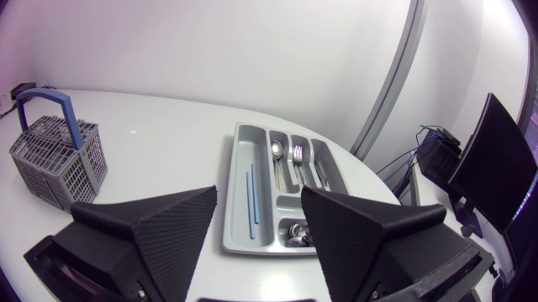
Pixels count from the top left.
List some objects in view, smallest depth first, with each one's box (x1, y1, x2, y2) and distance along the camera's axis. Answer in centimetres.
1. silver spoon: [287, 237, 308, 247]; 30.5 cm
2. gray cutlery tray: [223, 123, 347, 256]; 45.6 cm
3. silver spoon: [271, 140, 283, 190]; 53.6 cm
4. silver fork: [293, 145, 304, 185]; 54.1 cm

